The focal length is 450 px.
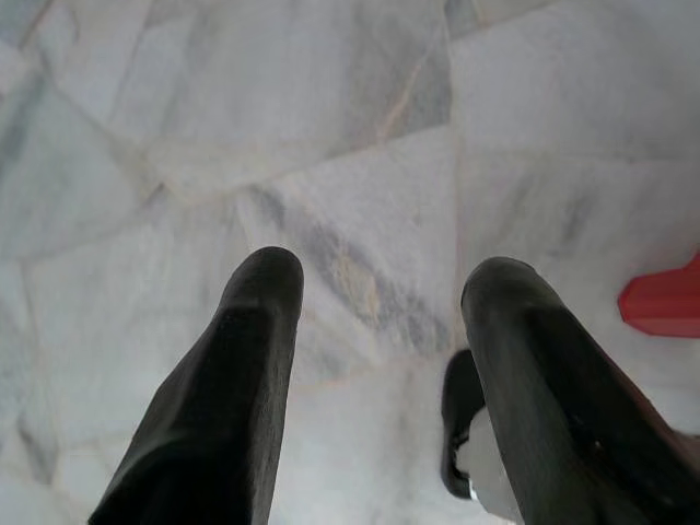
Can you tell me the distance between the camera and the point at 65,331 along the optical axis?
74.6cm

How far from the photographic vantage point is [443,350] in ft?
2.105

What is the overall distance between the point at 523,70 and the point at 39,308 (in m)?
0.888

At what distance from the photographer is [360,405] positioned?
65.0 centimetres

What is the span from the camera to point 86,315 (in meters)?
0.742

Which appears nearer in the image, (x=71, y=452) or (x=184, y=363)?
(x=184, y=363)

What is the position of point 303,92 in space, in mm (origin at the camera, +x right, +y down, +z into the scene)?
(-79, -275, 712)

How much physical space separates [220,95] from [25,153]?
0.414 metres

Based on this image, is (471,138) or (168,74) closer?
(471,138)

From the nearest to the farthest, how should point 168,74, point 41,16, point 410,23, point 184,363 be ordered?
1. point 184,363
2. point 410,23
3. point 168,74
4. point 41,16

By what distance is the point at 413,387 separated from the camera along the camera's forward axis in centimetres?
64.2

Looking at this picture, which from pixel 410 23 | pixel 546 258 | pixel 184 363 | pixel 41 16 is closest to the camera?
pixel 184 363

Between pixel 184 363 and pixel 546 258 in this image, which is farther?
pixel 546 258

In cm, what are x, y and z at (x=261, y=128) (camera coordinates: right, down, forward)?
(-14.6, -21.8, 71.6)

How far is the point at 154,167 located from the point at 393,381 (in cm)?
52.8

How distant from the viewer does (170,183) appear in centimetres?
73.8

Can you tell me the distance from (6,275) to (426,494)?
805mm

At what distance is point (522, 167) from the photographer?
2.137ft

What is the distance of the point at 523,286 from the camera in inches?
3.38

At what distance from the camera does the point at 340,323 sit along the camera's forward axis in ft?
2.185

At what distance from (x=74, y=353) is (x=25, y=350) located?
96 millimetres

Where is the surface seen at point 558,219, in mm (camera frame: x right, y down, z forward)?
(298, -63, 638)

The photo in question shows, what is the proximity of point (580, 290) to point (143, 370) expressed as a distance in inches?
26.75
